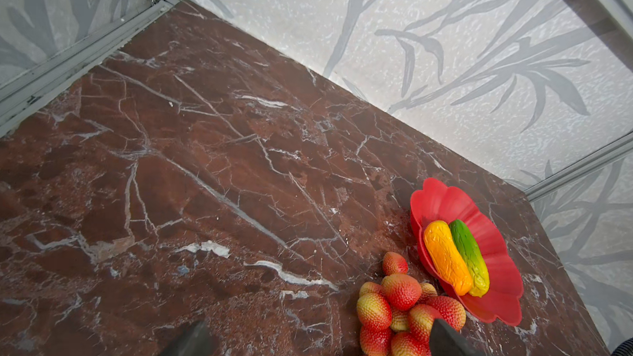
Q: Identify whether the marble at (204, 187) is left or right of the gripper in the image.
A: For the marble at (204, 187), it's left.
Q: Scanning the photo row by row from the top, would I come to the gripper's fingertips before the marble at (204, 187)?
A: No.
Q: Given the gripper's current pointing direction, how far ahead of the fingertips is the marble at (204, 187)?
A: 219 millimeters forward.
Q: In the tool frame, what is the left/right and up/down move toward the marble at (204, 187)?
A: It's 142 millimeters left and 40 millimeters down in the gripper's frame.
